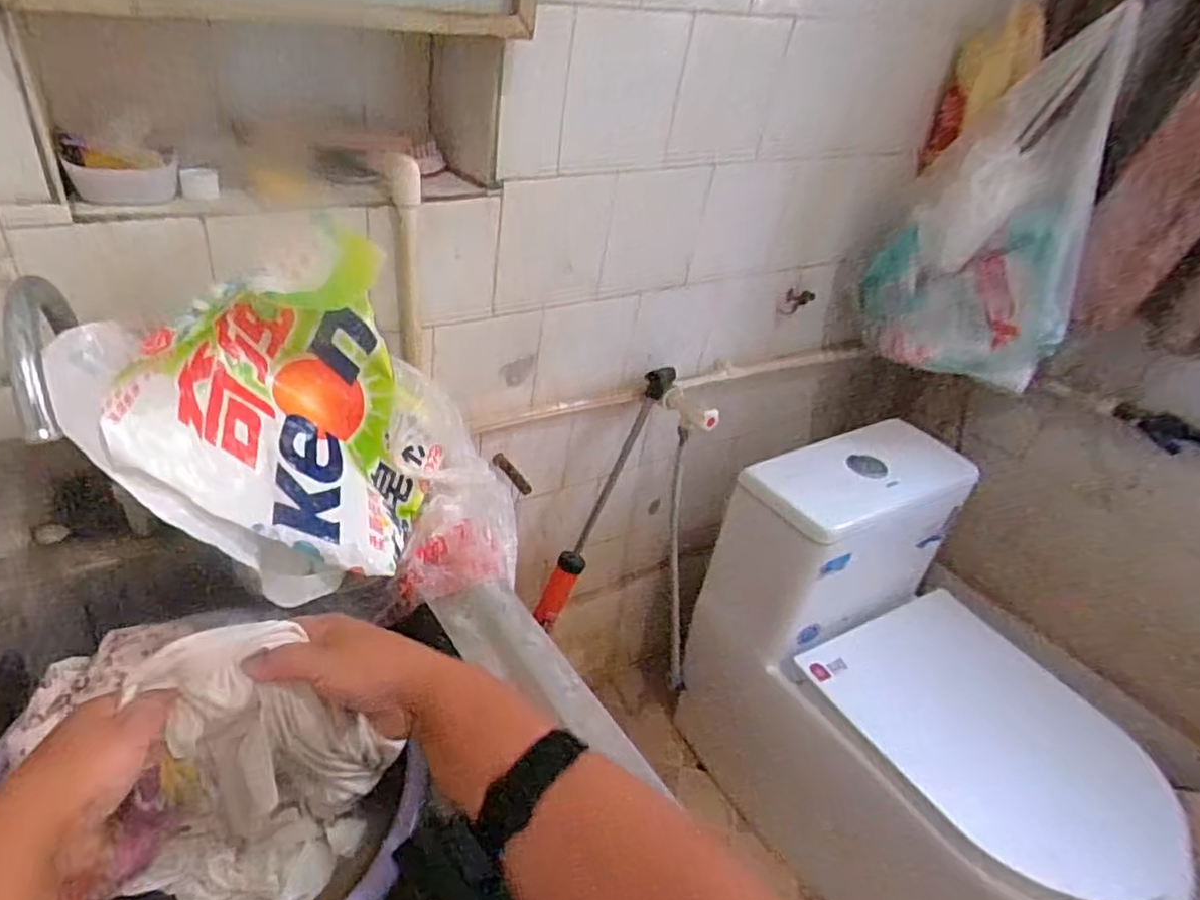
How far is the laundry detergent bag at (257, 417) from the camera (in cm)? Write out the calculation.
Edge pixels: (44, 381), (380, 255)
Real size ≈ 31.0 cm
Apparent size = sqrt((380 - 44)^2 + (381 - 255)^2) = 359 px
Focal length ≈ 690 px
Depth = focal length * real size / apparent size = 690 * 31.0 / 359 = 59.6 cm
